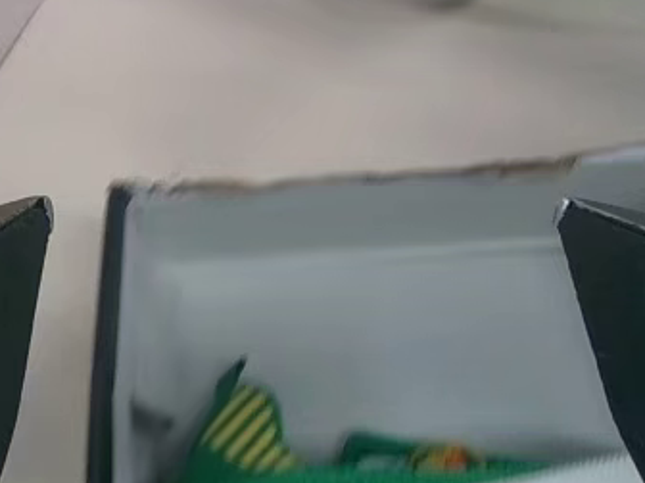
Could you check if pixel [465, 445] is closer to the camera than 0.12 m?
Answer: No.
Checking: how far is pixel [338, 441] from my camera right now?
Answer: Roughly 23.8 cm.
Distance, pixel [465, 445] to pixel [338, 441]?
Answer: Roughly 3.8 cm.
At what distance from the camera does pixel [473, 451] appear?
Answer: Roughly 23.3 cm.
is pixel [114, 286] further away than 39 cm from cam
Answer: No.
